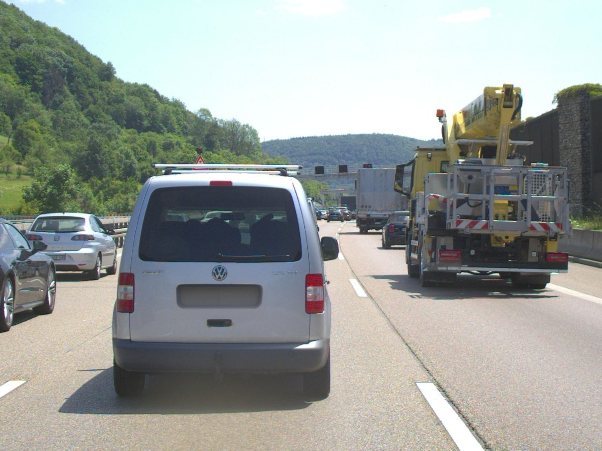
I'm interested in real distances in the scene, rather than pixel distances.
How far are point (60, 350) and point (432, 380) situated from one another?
4.68 m

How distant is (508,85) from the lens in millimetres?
24091

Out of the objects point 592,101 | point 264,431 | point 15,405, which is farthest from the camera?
point 592,101

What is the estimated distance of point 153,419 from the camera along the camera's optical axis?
33.0 feet

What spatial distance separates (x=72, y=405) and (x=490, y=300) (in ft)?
44.2

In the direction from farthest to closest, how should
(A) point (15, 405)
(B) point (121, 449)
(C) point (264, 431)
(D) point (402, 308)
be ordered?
1. (D) point (402, 308)
2. (A) point (15, 405)
3. (C) point (264, 431)
4. (B) point (121, 449)

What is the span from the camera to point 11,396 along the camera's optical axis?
1128cm

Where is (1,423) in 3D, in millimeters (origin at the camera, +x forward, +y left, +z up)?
(9854, 2149, -1415)

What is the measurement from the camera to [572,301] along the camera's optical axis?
76.0ft

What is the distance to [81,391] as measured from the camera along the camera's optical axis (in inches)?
462

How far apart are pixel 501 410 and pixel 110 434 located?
3017mm

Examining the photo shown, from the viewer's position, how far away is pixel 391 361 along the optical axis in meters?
14.0

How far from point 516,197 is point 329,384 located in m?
13.8

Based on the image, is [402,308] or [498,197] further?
[498,197]

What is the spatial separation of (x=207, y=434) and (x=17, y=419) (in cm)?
151

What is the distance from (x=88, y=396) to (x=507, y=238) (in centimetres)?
1443

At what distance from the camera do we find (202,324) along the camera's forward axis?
401 inches

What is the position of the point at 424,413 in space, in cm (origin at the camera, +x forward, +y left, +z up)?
(1044, -94, -142)

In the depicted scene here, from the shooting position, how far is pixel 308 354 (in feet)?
33.7

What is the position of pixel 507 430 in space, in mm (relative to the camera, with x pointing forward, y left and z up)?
(9698, -1460, -1437)

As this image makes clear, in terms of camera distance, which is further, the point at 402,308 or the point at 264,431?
the point at 402,308

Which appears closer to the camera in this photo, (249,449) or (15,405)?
(249,449)

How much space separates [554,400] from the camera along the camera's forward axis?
11136 millimetres
